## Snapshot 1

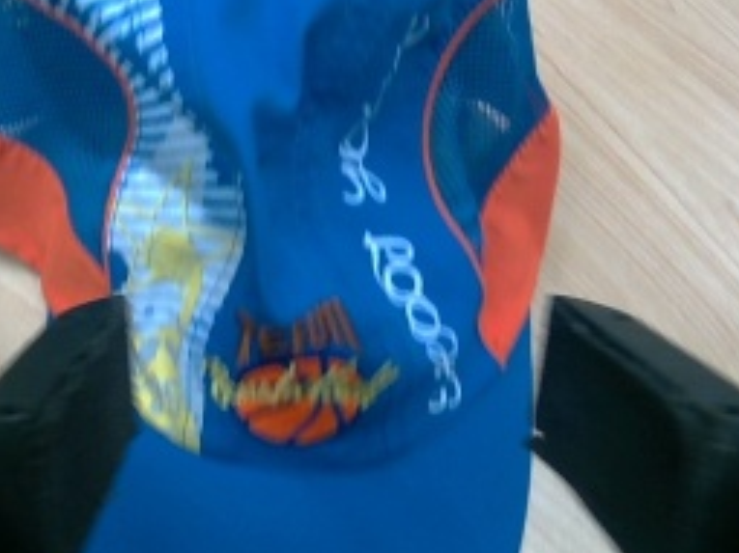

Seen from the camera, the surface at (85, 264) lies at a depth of 17.2 centimeters.
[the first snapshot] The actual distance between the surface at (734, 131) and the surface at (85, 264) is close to 25.5 centimeters.
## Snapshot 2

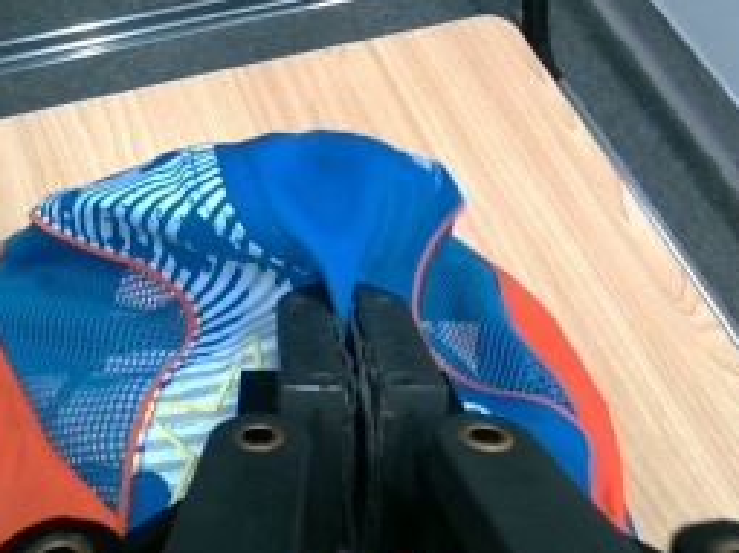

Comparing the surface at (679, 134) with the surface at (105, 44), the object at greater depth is the surface at (679, 134).
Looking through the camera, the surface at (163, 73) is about 125.3 centimeters away.
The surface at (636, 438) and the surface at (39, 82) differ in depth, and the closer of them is the surface at (636, 438).
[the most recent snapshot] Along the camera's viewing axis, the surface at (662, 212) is 136.2 centimeters out.
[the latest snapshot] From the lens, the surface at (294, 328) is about 9.6 centimeters away.
